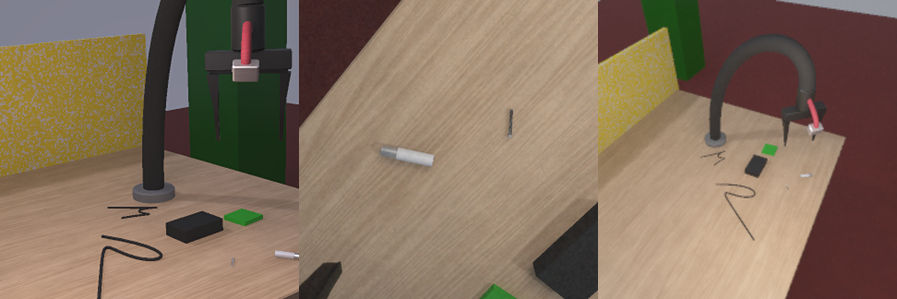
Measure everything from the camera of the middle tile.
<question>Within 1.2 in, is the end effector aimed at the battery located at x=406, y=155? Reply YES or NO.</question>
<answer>NO.</answer>
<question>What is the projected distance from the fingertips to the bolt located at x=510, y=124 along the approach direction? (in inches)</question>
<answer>Something like 7.6 in.</answer>
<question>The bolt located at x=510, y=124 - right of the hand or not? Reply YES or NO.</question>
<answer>YES.</answer>
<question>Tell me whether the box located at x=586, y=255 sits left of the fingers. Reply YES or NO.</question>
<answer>NO.</answer>
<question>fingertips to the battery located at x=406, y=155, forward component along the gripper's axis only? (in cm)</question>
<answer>About 18.7 cm.</answer>
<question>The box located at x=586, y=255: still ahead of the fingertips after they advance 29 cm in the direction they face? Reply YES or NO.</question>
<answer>NO.</answer>
